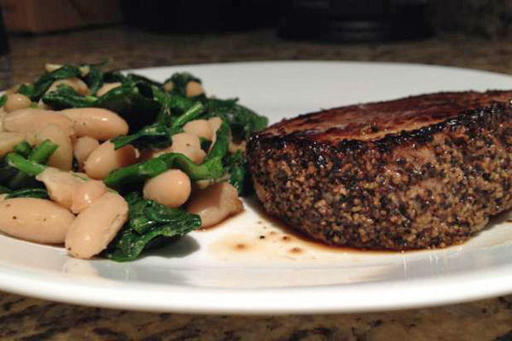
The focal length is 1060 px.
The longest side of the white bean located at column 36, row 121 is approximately 0.7 inches.
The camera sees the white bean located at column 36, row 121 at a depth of 10.3 inches.
